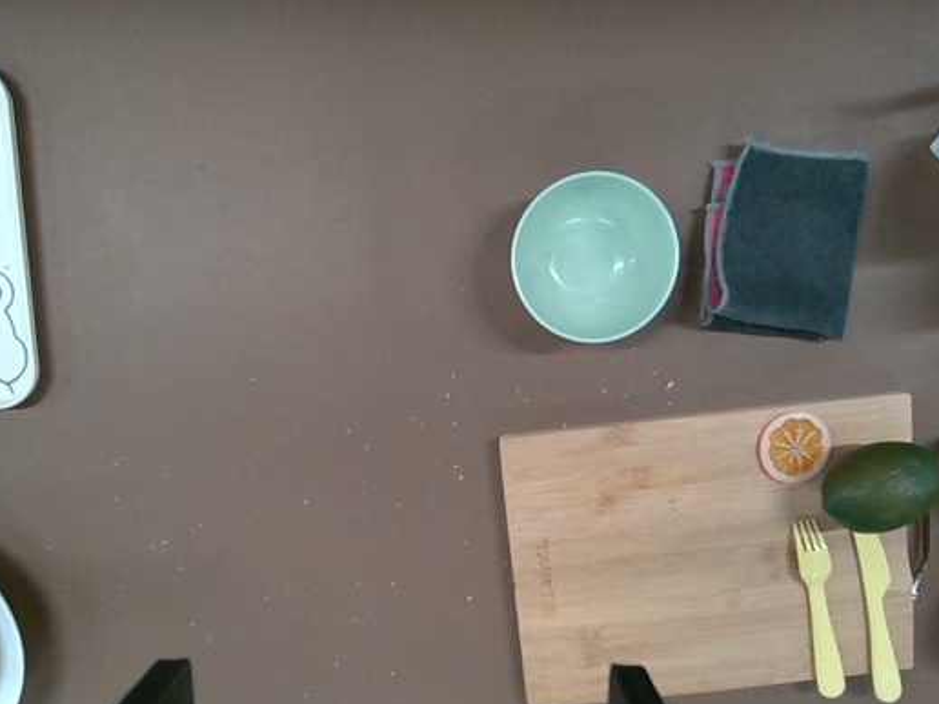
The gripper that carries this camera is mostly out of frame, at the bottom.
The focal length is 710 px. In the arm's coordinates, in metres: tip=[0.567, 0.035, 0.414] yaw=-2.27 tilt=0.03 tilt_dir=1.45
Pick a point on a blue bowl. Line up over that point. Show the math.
Blue bowl: pixel (597, 241)
Where the gripper would land: (448, 430)
Gap right in the picture ≈ 0.116 m
Gap up in the picture ≈ 0.148 m
Picture right, in the arm's axes = (cos(yaw), sin(yaw)) = (cos(-2.27), sin(-2.27)) = (-0.644, -0.765)
Picture up, in the arm's axes = (-sin(yaw), cos(yaw)) = (0.765, -0.644)
Move = gap right × picture right + gap up × picture up = 0.116 × (-0.644, -0.765) + 0.148 × (0.765, -0.644) = (0.039, -0.184) m
Target = tip + move = (0.567, 0.035) + (0.039, -0.184) = (0.606, -0.149) m
Distance to move = √(0.039² + (-0.184)²) = 0.188 m
Lined up before moving (within 0.02 m)? 0.188 ≥ 0.02, so no
